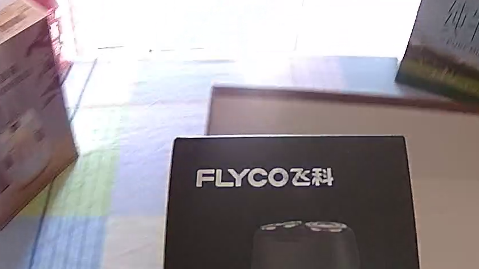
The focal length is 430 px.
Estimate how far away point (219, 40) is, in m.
1.83
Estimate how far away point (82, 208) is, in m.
0.40
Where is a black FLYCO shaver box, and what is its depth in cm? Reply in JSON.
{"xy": [291, 264], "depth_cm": 11.4}
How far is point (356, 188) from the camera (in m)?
0.13
